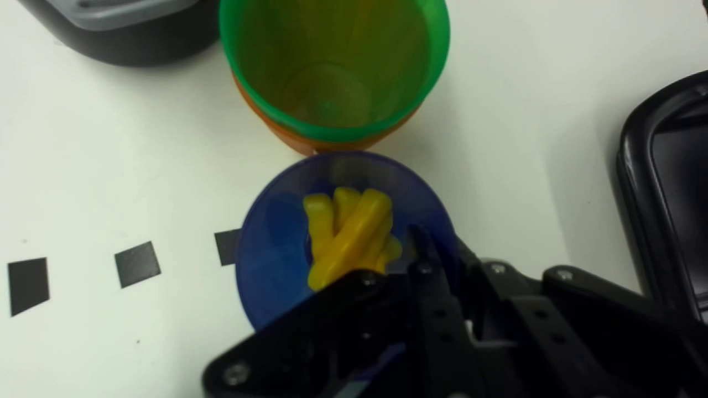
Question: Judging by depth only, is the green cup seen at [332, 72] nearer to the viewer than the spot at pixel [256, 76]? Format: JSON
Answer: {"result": false}

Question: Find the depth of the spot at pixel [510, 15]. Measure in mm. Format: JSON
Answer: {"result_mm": 247}

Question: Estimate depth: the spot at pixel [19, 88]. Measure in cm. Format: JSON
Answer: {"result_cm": 21.5}

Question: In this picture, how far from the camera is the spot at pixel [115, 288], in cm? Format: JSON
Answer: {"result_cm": 20.5}

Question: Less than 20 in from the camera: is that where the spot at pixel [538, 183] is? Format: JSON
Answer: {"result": true}

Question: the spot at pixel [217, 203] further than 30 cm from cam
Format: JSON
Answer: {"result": false}

